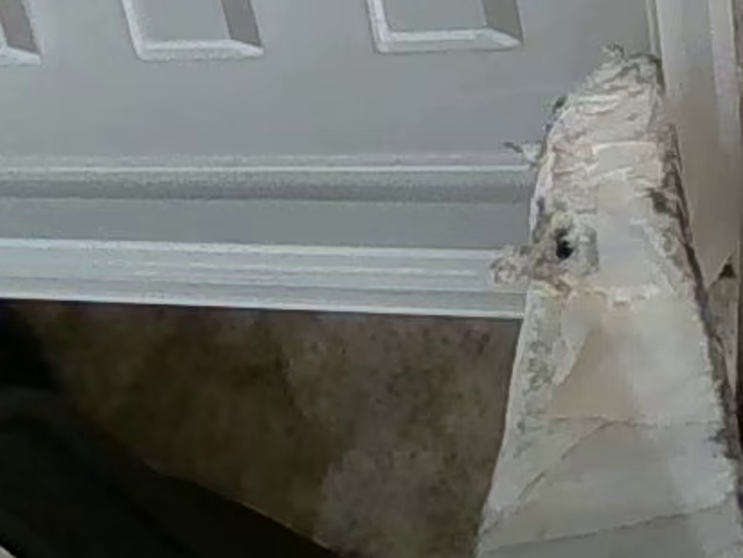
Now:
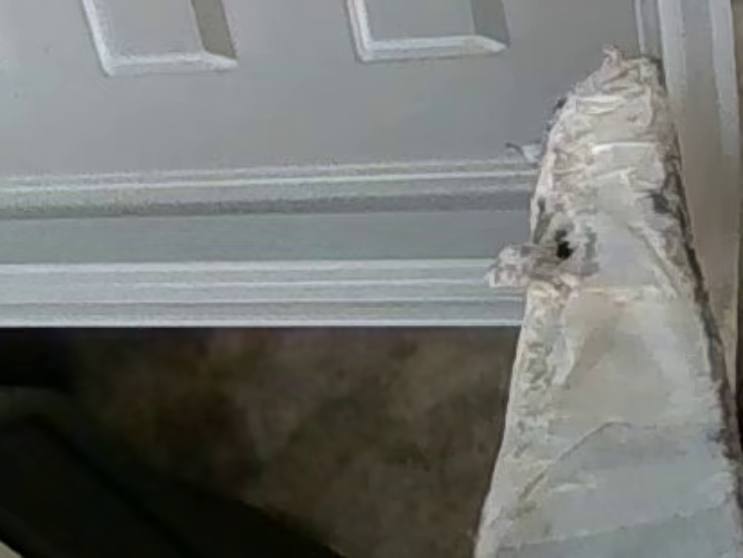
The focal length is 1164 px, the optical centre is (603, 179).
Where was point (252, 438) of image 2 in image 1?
[95, 397]
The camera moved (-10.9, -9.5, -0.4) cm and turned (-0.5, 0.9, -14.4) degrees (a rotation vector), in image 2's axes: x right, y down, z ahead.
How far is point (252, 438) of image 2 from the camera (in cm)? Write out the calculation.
Same point in image 1: (95, 397)
Lens distortion: small
Corrected for the turn = (95, 397) rotated by (0.5, -0.9, 14.4) degrees = (36, 252)
Disparity in x = 36 - 252 = -216 px
Pixels from centre = 36 - 603 = -567 px
Depth = (focal length × move right - pixels from centre × move ahead) / disparity = (1164 × (-10.9) - (-567) × (-0.4)) / (-216) = (-12687.6 - 226.8) / (-216) = -12914.4 / (-216) = 59.8 cm
